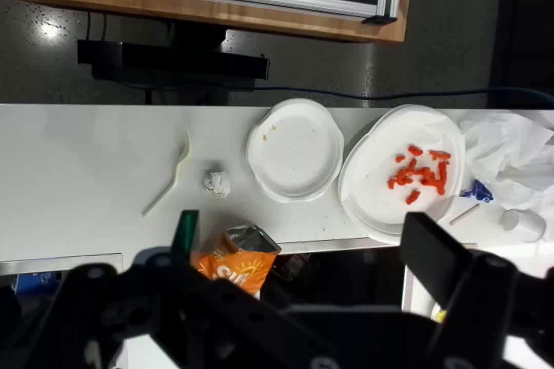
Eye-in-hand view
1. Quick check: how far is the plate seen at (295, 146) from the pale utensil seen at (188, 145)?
15.7 cm
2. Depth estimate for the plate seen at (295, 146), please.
55.0 cm
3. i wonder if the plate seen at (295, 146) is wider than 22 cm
no
